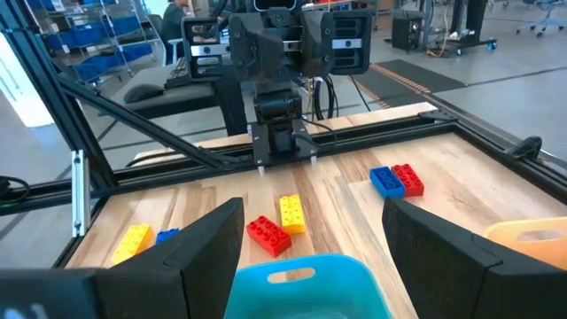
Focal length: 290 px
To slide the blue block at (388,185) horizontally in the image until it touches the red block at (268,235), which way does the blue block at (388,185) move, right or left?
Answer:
left
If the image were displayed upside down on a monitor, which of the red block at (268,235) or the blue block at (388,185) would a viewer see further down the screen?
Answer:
the blue block
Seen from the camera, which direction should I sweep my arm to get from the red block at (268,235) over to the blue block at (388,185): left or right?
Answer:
right
